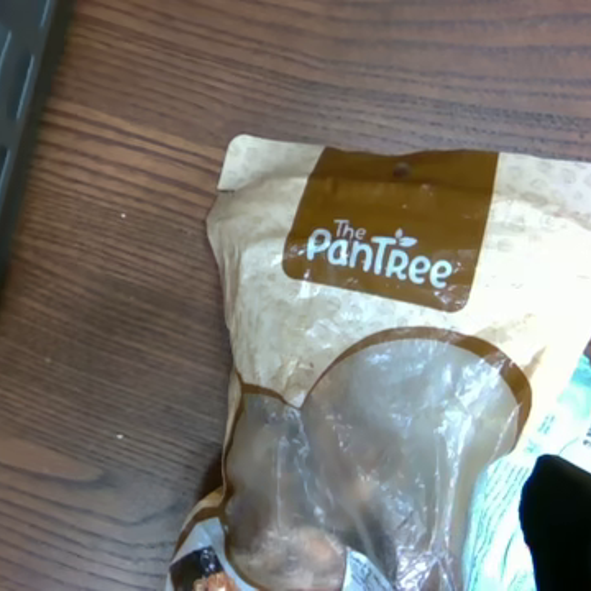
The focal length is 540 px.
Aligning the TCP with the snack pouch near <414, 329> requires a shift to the right.
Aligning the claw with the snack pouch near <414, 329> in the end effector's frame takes 65 mm to the right and 24 mm down.
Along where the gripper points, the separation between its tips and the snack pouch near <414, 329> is 99 mm.
